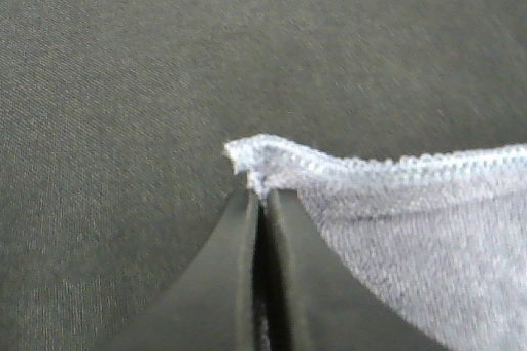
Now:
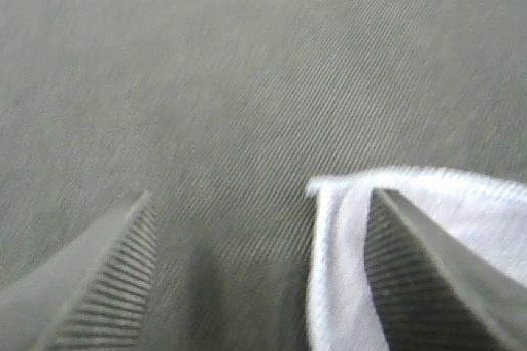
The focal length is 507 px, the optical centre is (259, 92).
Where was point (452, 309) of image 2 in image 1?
on the gripper
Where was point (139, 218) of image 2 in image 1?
on the gripper
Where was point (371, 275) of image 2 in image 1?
on the gripper
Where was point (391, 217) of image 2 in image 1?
on the gripper
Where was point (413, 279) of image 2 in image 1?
on the gripper
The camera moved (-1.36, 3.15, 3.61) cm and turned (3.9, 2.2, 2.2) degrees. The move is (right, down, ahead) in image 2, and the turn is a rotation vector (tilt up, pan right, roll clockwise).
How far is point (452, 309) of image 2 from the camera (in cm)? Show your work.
Match in image 1: it moves with the camera, so can't triangulate
Depth by eye ≈ 7.6 cm
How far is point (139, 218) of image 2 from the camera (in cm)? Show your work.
Match in image 1: it moves with the camera, so can't triangulate
Depth by eye ≈ 10.3 cm
